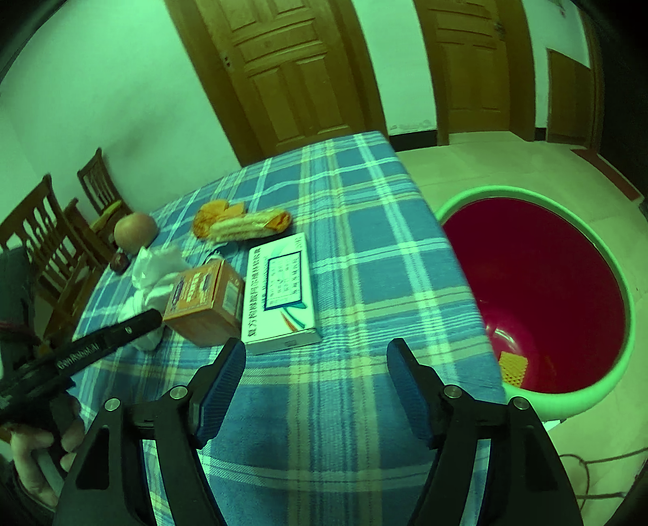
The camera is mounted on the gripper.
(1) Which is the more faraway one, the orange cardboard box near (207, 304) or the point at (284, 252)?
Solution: point at (284, 252)
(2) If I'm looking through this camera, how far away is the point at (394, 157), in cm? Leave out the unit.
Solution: 27.1
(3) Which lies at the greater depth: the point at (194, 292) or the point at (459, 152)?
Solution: point at (459, 152)
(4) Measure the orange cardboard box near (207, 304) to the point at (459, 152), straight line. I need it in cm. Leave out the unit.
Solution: 170.4
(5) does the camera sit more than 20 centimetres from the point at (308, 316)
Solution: no
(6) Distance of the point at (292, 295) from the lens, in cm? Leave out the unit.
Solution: 15.8
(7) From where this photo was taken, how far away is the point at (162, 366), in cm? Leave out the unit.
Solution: 17.4
